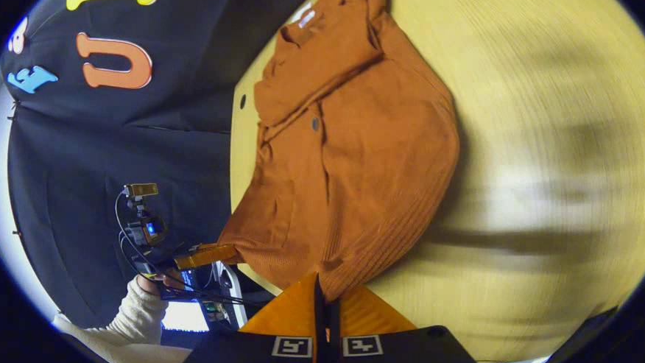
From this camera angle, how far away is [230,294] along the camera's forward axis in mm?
892

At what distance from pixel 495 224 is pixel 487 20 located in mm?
221

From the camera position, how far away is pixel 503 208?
0.153m

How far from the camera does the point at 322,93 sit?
32.4 cm

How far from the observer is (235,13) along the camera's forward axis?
15.69 inches

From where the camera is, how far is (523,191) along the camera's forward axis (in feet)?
0.456

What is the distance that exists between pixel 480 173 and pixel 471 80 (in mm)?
98

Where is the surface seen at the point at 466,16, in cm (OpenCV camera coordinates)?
(15.1, -19.1, 15.2)

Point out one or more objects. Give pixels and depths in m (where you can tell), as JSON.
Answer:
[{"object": "garment", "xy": [362, 145], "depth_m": 0.276}, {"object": "lit screen", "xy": [185, 316], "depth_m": 0.974}, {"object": "table", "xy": [554, 115]}]

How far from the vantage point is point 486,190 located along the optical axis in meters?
0.168

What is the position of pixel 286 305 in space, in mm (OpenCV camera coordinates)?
(-18, 69, 99)

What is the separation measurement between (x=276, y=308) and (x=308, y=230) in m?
0.259

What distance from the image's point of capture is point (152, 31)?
13.67 inches

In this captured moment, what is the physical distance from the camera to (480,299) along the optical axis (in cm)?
15.7

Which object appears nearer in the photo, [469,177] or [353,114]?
[469,177]

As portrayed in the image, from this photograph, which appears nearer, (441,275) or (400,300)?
(441,275)

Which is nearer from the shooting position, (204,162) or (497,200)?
(497,200)

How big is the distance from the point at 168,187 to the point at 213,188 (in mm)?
238
